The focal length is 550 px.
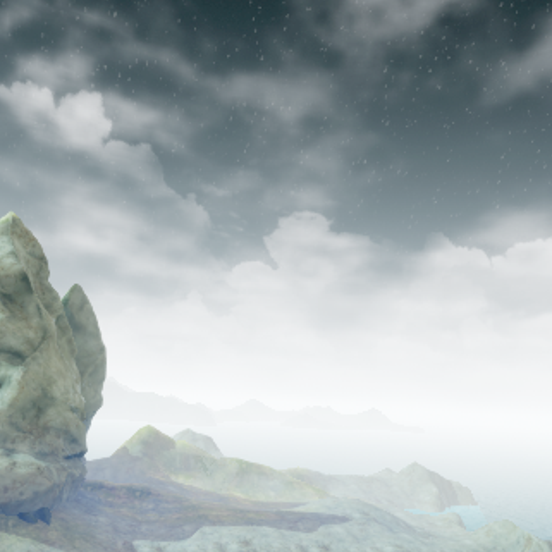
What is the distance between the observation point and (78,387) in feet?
191

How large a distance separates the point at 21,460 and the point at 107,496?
14072 millimetres

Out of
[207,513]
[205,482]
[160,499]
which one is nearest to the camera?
[207,513]

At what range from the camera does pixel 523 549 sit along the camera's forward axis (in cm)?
5396

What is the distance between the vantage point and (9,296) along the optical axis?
5562cm

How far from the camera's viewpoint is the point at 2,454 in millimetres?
44294

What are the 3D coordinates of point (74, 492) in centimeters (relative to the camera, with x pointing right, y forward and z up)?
(-1895, 4932, -2080)

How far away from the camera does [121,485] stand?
5880 centimetres

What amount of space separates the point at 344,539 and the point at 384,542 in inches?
160

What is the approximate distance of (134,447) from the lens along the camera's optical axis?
2907 inches

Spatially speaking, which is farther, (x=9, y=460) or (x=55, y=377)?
(x=55, y=377)

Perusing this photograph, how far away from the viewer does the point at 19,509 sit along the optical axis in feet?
137

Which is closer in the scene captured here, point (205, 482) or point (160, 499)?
point (160, 499)

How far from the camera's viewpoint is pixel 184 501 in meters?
57.6

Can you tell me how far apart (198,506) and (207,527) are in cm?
713

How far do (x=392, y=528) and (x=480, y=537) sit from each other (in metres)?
10.3

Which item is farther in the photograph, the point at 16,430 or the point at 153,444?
the point at 153,444

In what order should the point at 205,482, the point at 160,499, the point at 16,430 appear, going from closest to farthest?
1. the point at 16,430
2. the point at 160,499
3. the point at 205,482

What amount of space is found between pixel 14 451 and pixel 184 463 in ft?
108

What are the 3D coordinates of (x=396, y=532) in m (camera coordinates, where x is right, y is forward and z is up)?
(12.80, 54.49, -27.59)

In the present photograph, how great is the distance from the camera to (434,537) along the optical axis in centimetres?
5750

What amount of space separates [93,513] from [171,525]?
23.5 ft

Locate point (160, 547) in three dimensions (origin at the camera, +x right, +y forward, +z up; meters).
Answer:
(-10.04, 44.69, -23.95)
